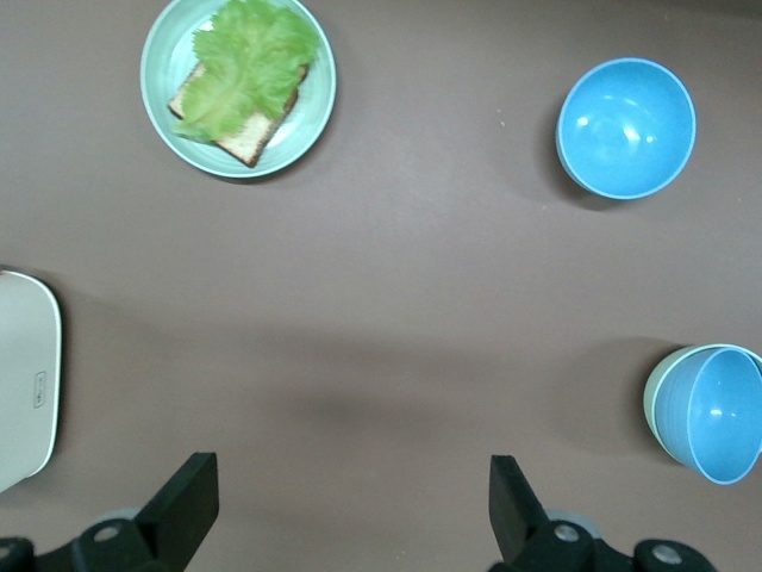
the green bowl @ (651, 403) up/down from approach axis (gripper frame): Down: 0.083 m
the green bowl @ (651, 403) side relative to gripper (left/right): Right
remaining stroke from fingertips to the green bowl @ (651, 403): 0.311 m
